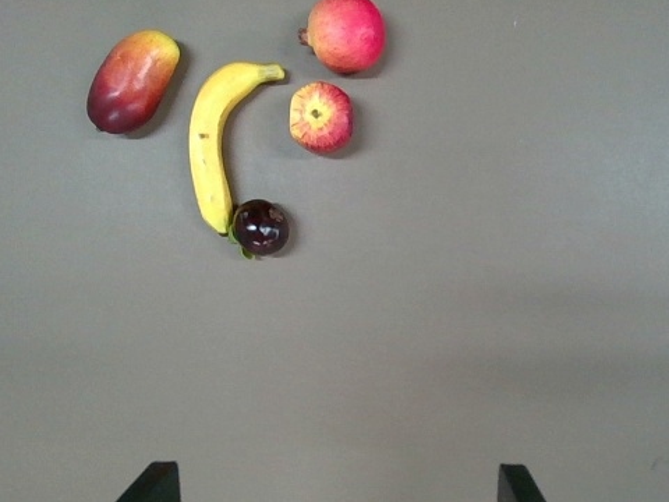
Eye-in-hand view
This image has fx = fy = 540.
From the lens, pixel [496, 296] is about 0.602 m away.
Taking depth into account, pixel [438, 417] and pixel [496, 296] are 0.158 m apart.
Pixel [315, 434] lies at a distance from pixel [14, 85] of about 0.527 m.
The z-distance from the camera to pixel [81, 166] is 0.644 m.
